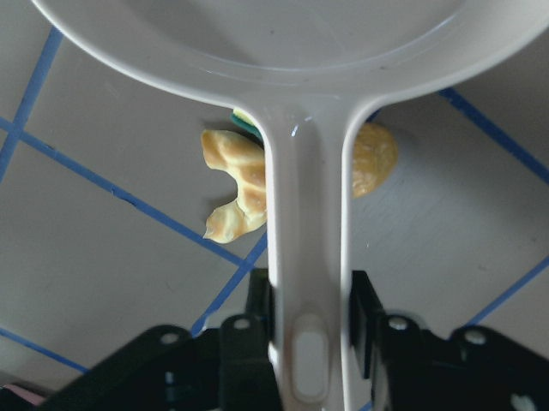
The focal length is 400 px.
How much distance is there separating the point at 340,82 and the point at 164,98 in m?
0.205

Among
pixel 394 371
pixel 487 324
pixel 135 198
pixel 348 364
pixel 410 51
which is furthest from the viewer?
pixel 487 324

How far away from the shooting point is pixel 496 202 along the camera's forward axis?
34.6 centimetres

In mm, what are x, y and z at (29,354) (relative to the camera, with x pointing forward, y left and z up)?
(427, 269, -162)

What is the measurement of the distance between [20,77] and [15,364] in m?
0.313

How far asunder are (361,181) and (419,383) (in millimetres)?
213

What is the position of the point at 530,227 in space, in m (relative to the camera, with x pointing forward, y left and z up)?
(0.354, -0.226, -0.020)

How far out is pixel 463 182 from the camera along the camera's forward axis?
1.117ft

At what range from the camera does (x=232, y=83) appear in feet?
0.511

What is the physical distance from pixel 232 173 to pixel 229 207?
0.036 meters

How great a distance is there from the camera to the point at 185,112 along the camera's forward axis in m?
0.322

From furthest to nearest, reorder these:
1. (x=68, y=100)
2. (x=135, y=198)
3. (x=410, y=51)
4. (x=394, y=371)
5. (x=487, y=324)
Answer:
1. (x=487, y=324)
2. (x=135, y=198)
3. (x=68, y=100)
4. (x=410, y=51)
5. (x=394, y=371)

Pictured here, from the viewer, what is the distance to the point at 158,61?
0.509 feet

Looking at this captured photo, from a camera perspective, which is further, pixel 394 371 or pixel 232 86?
pixel 232 86

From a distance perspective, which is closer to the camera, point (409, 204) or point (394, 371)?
point (394, 371)

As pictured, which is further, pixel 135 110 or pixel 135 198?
pixel 135 198

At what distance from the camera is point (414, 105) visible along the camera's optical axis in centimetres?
31.6

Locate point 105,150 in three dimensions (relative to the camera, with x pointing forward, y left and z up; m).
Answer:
(0.338, 0.147, 0.046)

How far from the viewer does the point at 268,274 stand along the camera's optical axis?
147 millimetres

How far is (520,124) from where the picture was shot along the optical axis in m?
0.320

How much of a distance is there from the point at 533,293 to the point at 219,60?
1.239ft

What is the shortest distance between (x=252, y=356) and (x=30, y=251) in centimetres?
36.3

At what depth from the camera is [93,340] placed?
1.366ft
